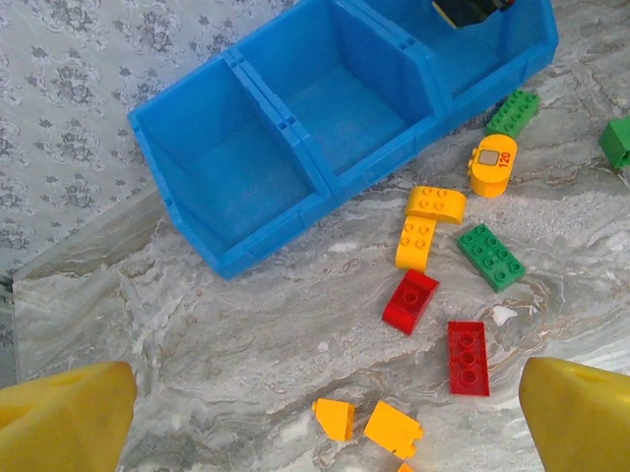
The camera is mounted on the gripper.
**Question:** From the camera's view, which way would the yellow brick near (443, 206) have to be slid to move it toward the gripper, right or left?
**Answer:** left

**Question:** If this photo were printed mirror-reversed across a two-page spread, which page would the yellow brick near (443, 206) be on, right or left?
**Answer:** left

**Question:** Would it be wrong to say the green brick near (482, 248) is in the right half of the picture?
**Answer:** no

